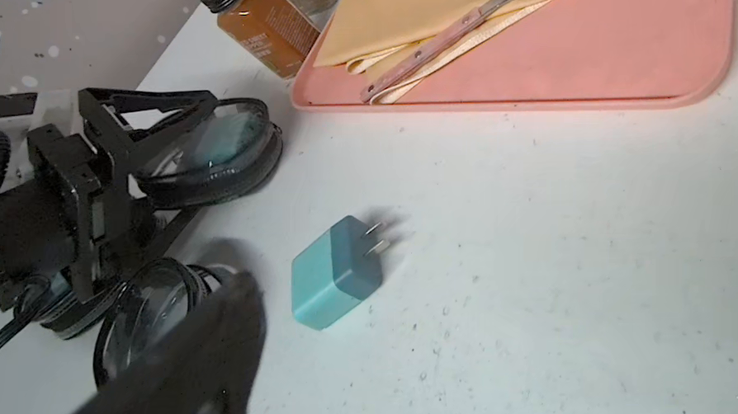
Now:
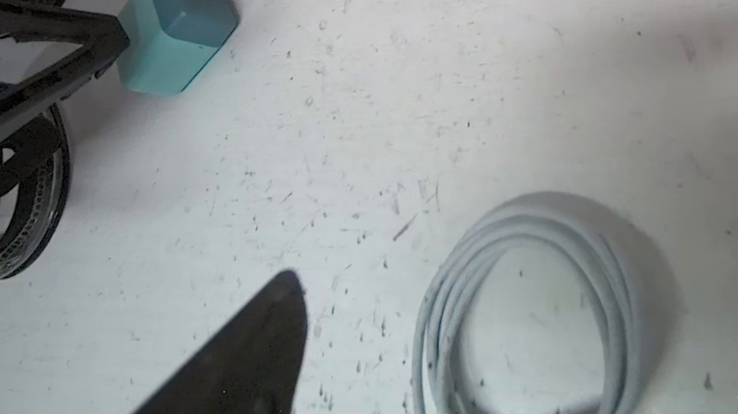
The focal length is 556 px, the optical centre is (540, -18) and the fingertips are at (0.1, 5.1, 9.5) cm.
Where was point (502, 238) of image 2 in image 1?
out of view
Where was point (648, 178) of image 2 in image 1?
out of view
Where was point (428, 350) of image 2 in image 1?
out of view
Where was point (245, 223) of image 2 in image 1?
out of view
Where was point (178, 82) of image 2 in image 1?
[324, 320]
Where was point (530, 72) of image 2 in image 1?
out of view
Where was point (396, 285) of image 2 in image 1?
out of view
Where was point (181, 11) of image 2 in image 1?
[348, 268]
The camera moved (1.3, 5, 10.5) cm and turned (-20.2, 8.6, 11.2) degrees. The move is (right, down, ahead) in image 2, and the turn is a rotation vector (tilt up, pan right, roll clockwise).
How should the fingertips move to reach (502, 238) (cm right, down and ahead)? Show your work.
Match in image 1: out of view, so can't triangulate
Estimated depth ≈ 16.8 cm
Right of the camera ≈ -1.2 cm
Down from the camera ≈ 7.2 cm
Offset = (right, down, depth) - fingertips = (-1.2, 7.2, 16.8) - (0.1, 5.1, 9.5) = (-1.3, 2.1, 7.3) cm
Between the fingers? no
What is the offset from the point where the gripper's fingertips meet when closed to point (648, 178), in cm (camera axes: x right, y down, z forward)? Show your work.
Match in image 1: out of view, so can't triangulate
Estimated depth ≈ 15.7 cm
Right of the camera ≈ 3.0 cm
Down from the camera ≈ 5.2 cm
Offset = (right, down, depth) - fingertips = (3.0, 5.2, 15.7) - (0.1, 5.1, 9.5) = (2.9, 0.1, 6.2) cm
Between the fingers? no
